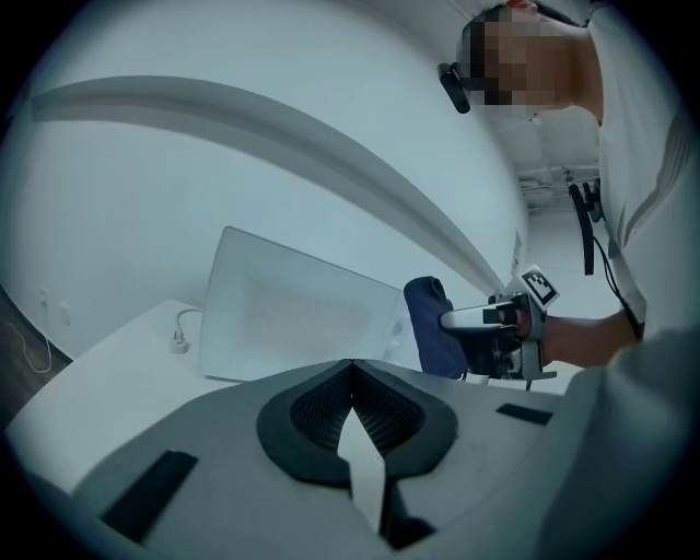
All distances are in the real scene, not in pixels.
The vector from the point at <295, 140> to the point at <277, 159> has a length of 12.1 centimeters.
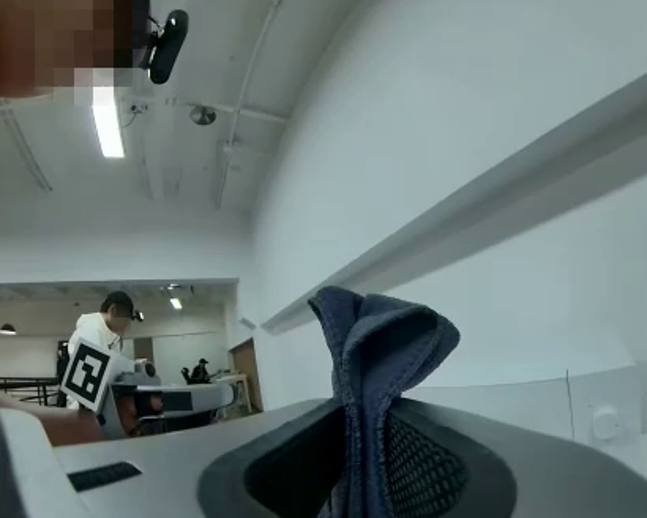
The vector from the point at <158, 272> to the point at <527, 427> has a length of 348.9 centimeters.
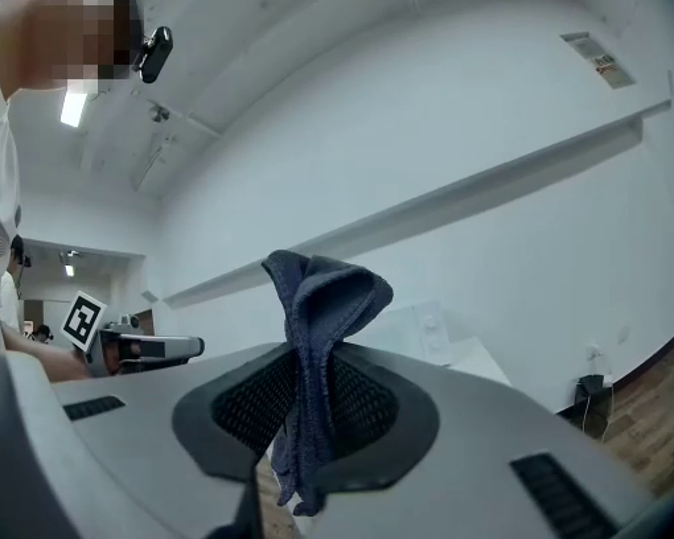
The vector from the point at <202, 143> to the point at <227, 142> has a length of 50.1 centimeters.
